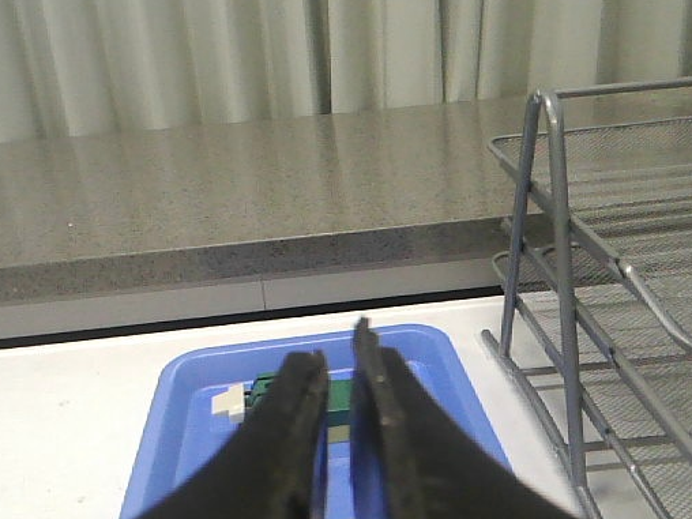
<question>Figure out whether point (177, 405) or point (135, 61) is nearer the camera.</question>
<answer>point (177, 405)</answer>
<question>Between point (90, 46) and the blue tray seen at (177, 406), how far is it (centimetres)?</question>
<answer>89.4 cm</answer>
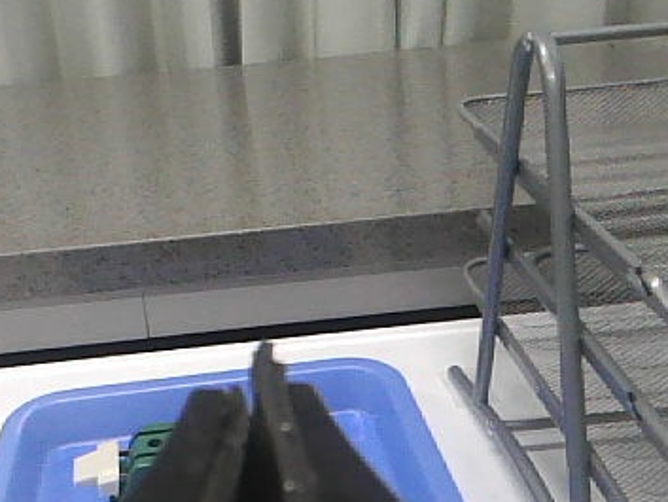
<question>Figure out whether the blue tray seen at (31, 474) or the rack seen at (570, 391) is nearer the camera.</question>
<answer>the rack</answer>
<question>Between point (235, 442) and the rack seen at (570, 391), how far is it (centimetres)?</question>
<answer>36.9 cm</answer>
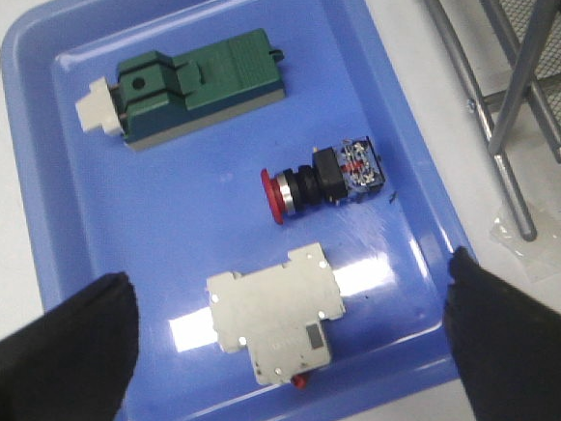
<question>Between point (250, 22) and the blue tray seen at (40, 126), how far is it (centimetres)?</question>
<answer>17.3 cm</answer>
